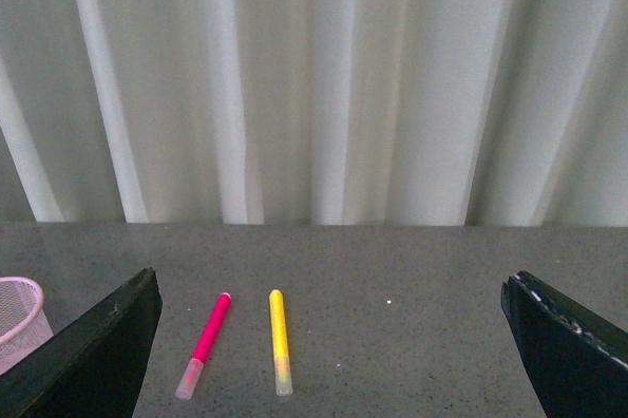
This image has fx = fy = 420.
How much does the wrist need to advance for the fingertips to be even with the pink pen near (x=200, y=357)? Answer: 20.4 cm along the approach axis.
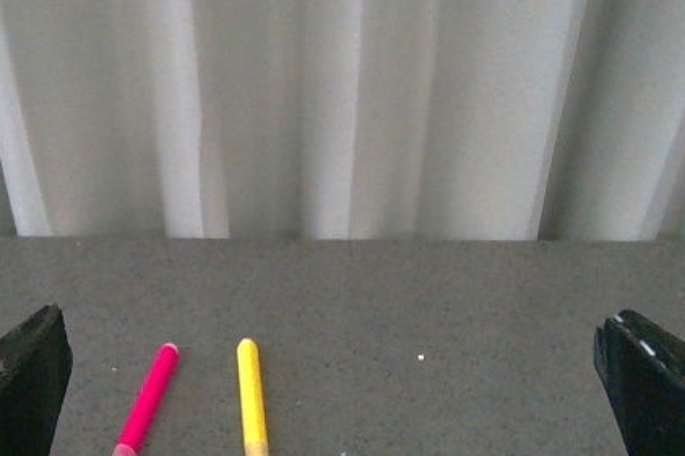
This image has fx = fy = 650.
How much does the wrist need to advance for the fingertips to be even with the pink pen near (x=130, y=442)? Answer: 20.4 cm along the approach axis.
